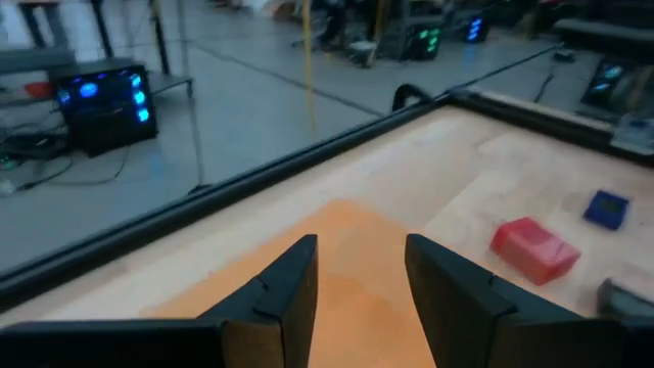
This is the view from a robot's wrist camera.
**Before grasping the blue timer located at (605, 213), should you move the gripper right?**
Yep.

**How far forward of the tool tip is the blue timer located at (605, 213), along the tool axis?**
About 0.236 m.

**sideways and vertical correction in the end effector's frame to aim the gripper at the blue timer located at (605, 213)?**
Right by 0.294 m, down by 0.095 m.

